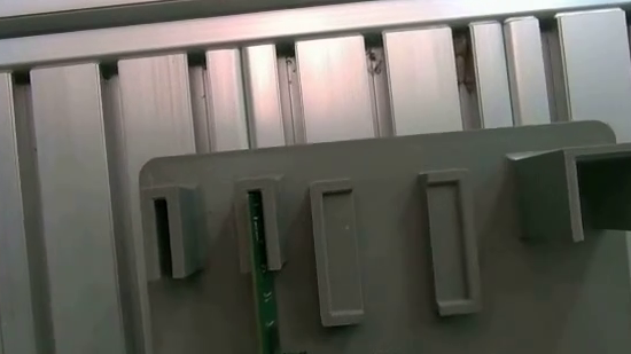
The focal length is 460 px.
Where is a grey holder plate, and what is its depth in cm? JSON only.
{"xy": [485, 309], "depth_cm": 19.3}
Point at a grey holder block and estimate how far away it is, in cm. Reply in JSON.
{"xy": [615, 187], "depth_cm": 17.8}
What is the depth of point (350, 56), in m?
0.202
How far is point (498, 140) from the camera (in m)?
0.195
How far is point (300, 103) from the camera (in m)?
0.203
